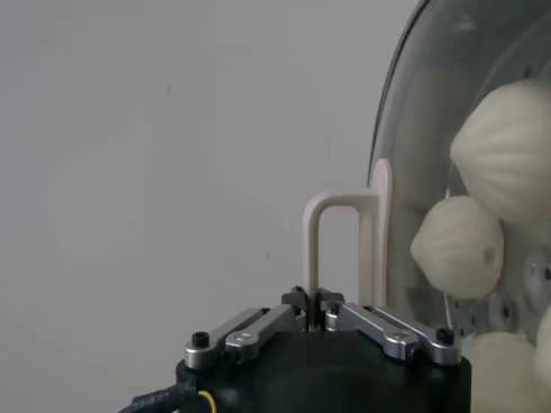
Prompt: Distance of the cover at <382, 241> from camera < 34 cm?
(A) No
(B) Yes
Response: (B) Yes

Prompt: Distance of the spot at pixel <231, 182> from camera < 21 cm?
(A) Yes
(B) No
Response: (B) No

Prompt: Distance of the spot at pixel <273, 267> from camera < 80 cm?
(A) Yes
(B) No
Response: (A) Yes

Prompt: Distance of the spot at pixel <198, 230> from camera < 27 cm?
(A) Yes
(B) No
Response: (B) No

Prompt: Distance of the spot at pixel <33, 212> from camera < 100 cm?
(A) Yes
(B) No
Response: (A) Yes

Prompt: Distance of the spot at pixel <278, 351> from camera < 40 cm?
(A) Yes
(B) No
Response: (A) Yes

